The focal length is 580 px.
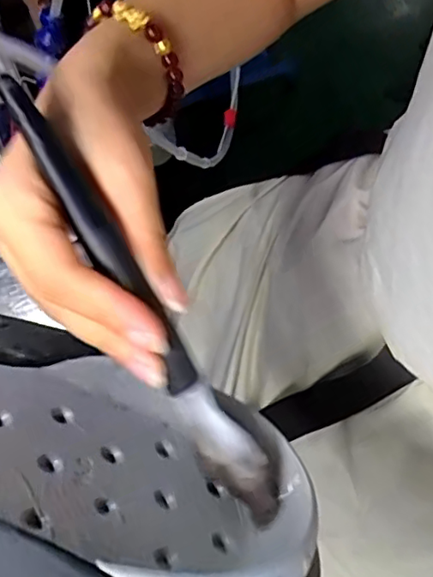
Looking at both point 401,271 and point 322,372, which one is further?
point 322,372

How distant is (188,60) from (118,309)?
15.0 cm

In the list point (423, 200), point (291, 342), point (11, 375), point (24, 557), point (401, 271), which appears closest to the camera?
point (24, 557)

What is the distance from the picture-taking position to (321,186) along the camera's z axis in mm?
433

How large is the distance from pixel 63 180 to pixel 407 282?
6.87 inches

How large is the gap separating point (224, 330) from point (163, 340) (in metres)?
0.34

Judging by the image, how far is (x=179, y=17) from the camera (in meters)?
0.27

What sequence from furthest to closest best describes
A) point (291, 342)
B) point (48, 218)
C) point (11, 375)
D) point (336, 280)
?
1. point (291, 342)
2. point (336, 280)
3. point (11, 375)
4. point (48, 218)

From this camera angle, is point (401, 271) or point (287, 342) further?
point (287, 342)

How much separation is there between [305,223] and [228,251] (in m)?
0.13

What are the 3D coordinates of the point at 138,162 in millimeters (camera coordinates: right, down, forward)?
(-29, -47, 212)

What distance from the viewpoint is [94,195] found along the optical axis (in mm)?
200

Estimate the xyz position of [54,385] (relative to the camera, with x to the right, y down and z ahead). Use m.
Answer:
(-0.064, 0.038, 0.229)

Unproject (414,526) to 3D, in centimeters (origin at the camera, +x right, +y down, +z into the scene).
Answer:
(15.1, 18.1, 45.9)

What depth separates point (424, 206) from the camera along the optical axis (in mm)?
252

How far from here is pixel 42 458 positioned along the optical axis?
0.20 m

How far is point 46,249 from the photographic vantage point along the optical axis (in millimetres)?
188

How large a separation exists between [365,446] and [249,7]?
0.980 feet

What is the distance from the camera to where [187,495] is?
0.21 metres

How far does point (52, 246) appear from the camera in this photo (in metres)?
0.19

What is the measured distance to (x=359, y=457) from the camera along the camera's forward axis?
42.5 cm

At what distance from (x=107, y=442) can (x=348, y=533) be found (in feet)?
1.04

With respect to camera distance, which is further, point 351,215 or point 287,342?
point 287,342
